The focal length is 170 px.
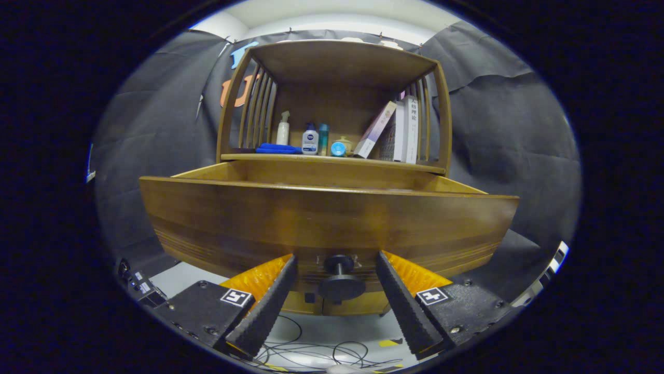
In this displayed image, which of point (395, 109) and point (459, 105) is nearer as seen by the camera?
point (395, 109)

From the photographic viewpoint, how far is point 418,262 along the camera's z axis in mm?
152

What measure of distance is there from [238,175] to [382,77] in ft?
1.991

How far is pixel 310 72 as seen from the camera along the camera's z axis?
0.461 m

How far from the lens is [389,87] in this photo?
0.542 m

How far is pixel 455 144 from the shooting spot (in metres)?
0.758

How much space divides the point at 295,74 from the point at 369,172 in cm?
52.5

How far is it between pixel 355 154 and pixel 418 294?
1.696ft

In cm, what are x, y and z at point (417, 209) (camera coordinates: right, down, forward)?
(7.0, 1.9, 13.2)

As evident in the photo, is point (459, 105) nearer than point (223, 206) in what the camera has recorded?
No

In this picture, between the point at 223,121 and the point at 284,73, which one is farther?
the point at 284,73

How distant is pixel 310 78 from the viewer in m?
0.516

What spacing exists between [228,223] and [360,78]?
667mm

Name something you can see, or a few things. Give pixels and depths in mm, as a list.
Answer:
- knob [340, 283]: 108 mm

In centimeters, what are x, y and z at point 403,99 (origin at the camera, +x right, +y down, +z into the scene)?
(23.0, -35.8, 46.2)

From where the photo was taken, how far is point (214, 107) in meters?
0.807

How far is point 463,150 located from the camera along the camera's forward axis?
706 millimetres

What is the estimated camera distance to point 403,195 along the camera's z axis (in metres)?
0.127
